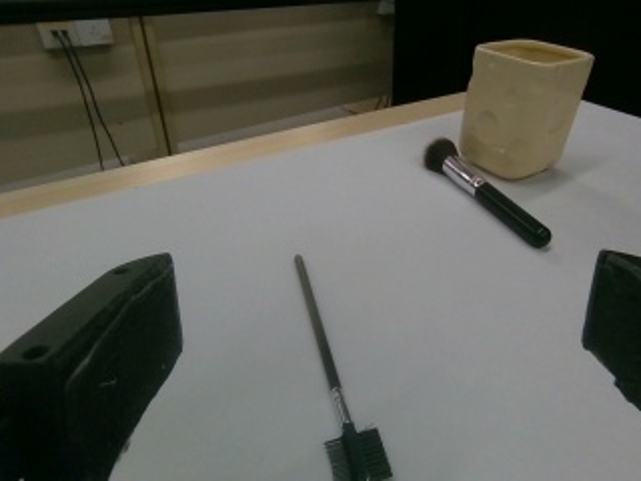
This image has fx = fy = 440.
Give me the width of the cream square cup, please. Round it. 4 in.
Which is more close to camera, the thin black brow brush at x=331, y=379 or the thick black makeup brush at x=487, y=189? The thin black brow brush.
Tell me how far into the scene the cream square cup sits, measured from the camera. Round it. 14 in.
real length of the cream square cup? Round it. 5 in.
